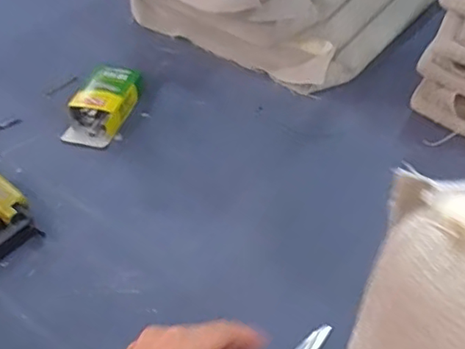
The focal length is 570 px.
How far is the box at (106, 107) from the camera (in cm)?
88.0
